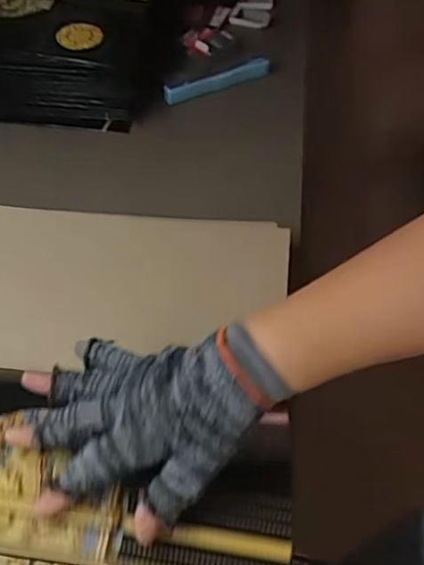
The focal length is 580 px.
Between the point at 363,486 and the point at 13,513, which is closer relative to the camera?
the point at 13,513

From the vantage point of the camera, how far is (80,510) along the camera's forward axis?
36.1 centimetres

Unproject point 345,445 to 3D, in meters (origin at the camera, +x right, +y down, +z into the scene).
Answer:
(0.193, 0.238, 0.847)

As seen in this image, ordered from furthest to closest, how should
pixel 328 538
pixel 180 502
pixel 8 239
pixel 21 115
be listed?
pixel 328 538
pixel 21 115
pixel 8 239
pixel 180 502

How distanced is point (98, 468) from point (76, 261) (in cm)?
28.3

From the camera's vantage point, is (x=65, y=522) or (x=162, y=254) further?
(x=162, y=254)

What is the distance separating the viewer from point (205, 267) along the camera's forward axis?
0.59m

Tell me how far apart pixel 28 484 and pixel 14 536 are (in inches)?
1.33

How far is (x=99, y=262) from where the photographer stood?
1.916ft

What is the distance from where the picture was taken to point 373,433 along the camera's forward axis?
84.3 centimetres

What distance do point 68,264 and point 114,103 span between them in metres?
0.27

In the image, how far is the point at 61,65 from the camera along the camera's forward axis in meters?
0.71

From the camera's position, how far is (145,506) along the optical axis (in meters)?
0.34

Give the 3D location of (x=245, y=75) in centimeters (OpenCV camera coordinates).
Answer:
(4.2, -27.4, 80.2)

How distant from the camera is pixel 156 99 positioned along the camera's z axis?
806 millimetres

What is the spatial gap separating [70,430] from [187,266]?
253mm

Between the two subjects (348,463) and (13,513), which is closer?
(13,513)

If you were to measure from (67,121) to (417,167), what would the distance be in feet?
3.71

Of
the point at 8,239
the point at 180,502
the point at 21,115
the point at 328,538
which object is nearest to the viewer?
the point at 180,502

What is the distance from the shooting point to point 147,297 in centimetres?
59.5

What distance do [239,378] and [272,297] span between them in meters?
0.25

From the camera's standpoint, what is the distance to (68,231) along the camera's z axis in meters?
0.58

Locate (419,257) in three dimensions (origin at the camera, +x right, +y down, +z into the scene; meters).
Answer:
(0.122, -0.014, 0.356)
